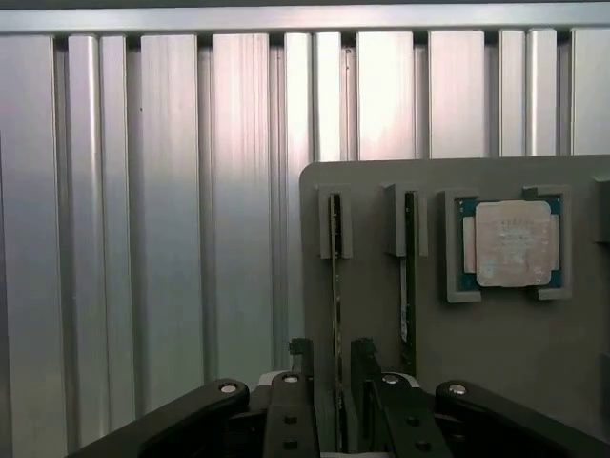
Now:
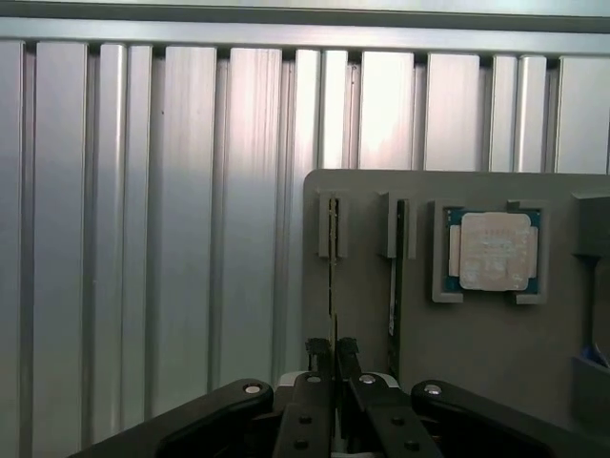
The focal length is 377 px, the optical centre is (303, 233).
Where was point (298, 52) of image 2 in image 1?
[287, 35]
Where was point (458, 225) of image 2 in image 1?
[472, 217]
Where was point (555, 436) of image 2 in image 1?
on the gripper
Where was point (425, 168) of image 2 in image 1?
[431, 156]
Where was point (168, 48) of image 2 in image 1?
[143, 37]
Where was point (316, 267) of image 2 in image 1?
[319, 270]
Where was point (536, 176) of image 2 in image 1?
[552, 160]
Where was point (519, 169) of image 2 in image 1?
[533, 153]
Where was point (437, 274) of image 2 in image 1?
[451, 271]
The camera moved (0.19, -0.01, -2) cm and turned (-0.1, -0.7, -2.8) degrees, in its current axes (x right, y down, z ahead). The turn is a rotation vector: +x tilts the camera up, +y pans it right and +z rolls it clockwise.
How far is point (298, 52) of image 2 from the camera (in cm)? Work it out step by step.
Same point in image 1: (287, 35)
Lens distortion: small
Without the rotation = (287, 35) rotated by (0.1, 0.7, 2.8) degrees = (301, 34)
Parallax in y = 34 − 52 = -18 px
Pixels from centre = 34 − 233 = -199 px
Depth = (focal length × move down − pixels from centre × move ahead) ÷ parallax = (377 × (-0.01) − (-199) × (-2)) ÷ (-18) = (-3.77 − 398) ÷ (-18) = -401.77 ÷ (-18) = 22.3 cm
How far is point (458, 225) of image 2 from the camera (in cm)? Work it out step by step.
Same point in image 1: (472, 217)
Lens distortion: small
Without the rotation = (472, 217) rotated by (0.1, 0.7, 2.8) degrees = (478, 225)
Parallax in x = 478 − 458 = 20 px
Pixels from centre = 478 − 303 = 175 px
Depth = (focal length × move right − pixels from centre × move ahead) ÷ parallax = (377 × 0.19 − 175 × (-2)) ÷ 20 = (71.63 − (-350)) ÷ 20 = 421.63 ÷ 20 = 21.1 cm
